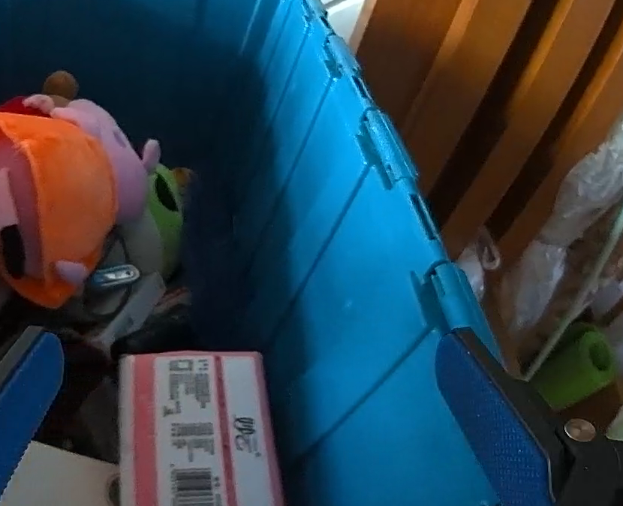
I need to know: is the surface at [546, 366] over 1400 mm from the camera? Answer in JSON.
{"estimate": false}
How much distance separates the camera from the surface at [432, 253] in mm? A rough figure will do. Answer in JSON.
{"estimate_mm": 190}
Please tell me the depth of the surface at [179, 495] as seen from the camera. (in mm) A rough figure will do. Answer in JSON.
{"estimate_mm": 211}
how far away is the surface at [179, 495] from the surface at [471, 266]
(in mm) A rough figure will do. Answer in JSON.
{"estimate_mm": 771}
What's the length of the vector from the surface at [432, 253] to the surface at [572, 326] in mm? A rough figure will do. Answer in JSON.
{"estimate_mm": 1044}
